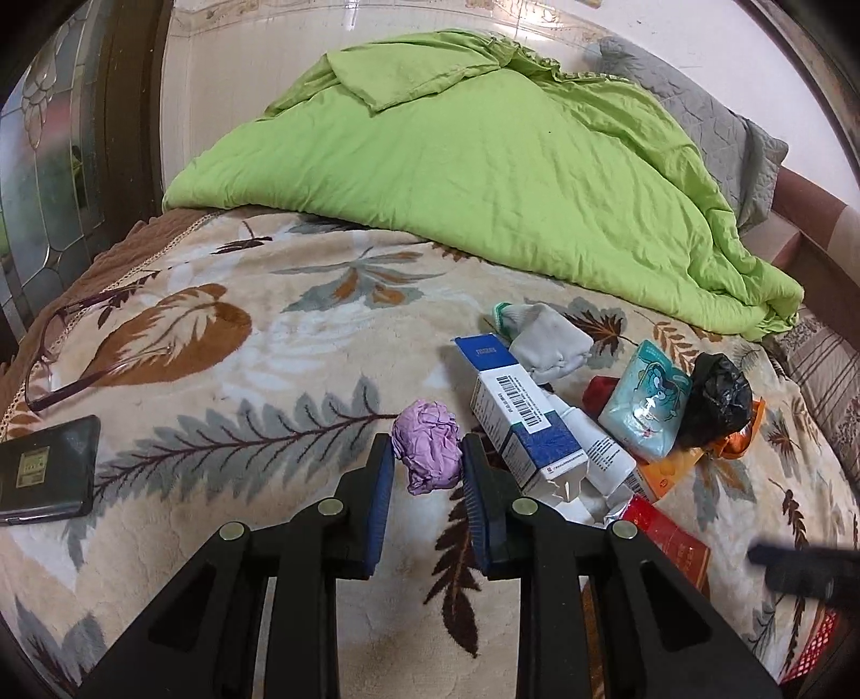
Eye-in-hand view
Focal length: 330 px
Q1. The teal packet at 645,409 would vanish from the frame earliest under a pan in which direction, right or left?
a: right b: left
A1. b

Q2. To bring the teal packet at 645,409 into the middle of the view after focusing on the crumpled purple paper ball, should I tell the operator to pan left or right?
a: right b: left
A2. a

